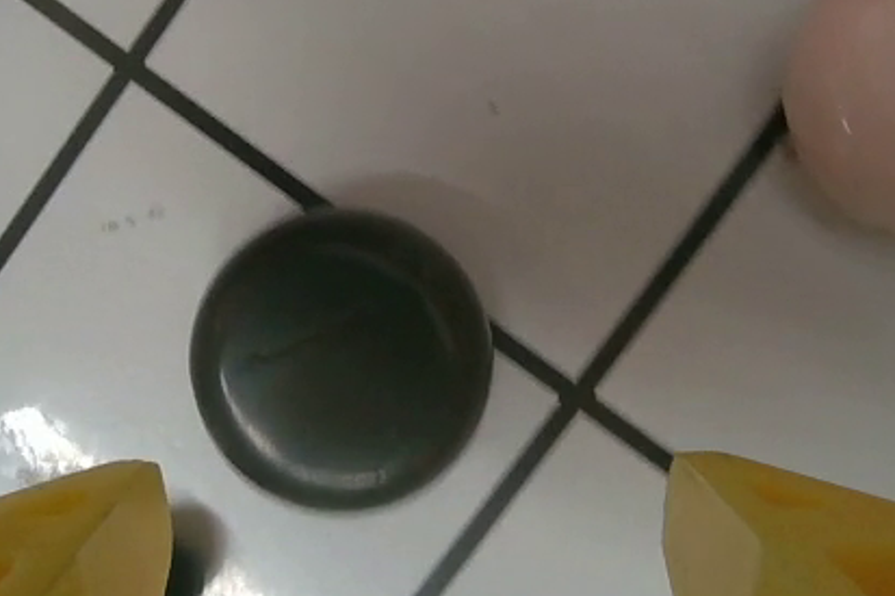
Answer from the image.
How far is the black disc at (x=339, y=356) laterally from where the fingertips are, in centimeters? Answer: 1.1 cm left.
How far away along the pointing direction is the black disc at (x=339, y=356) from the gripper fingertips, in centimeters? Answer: 3.9 cm.
